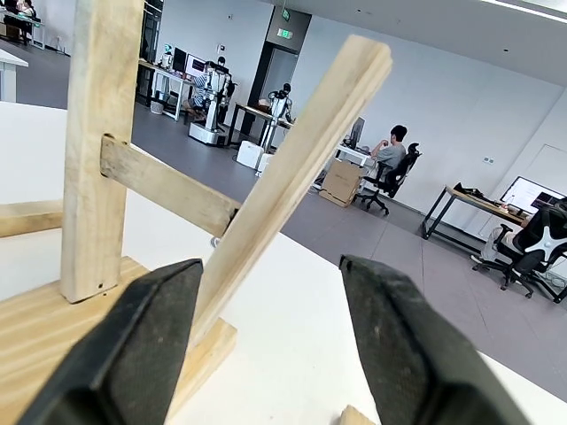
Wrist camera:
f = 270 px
The range offset of the spot at (113,195) beyond the spot at (158,339) is 5 inches.
From the spot at (53,237) to the spot at (113,195) it is 6 inches.
The camera sees the spot at (241,333) at a depth of 10 inches.
The photo places the spot at (318,391) at a depth of 9 inches.
The spot at (53,237) appears at a camera distance of 11 inches.
The spot at (105,231) sits 8 inches from the camera.
